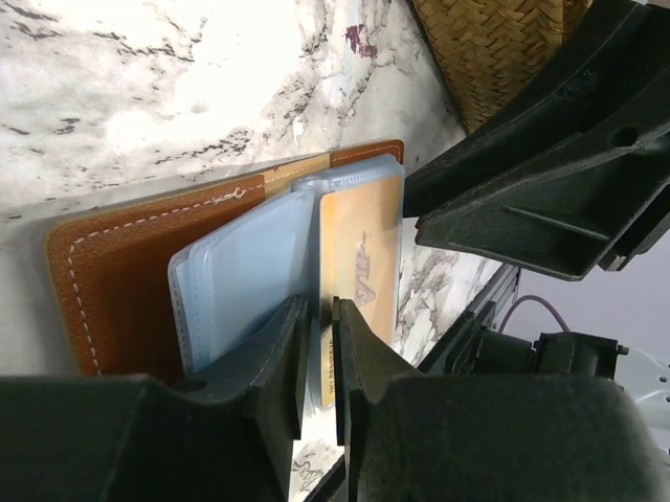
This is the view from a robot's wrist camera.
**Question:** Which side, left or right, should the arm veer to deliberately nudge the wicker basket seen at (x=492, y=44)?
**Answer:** right

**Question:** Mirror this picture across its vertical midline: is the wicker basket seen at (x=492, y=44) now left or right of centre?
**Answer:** left

